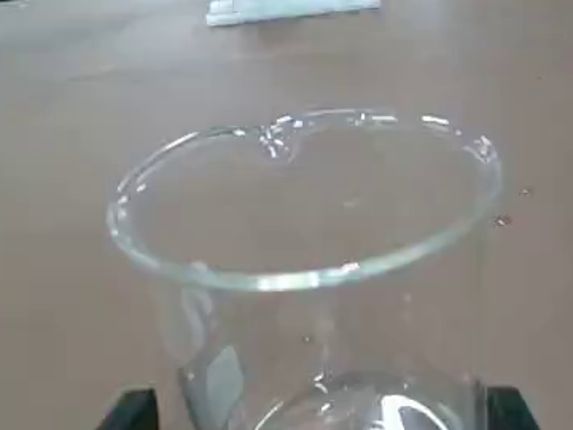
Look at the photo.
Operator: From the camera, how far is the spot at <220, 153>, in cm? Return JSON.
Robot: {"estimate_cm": 21.2}
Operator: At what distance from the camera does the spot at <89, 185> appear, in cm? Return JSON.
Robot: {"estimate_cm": 39.1}
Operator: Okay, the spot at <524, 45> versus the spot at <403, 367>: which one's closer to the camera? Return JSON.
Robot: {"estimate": "spot at <403, 367>"}
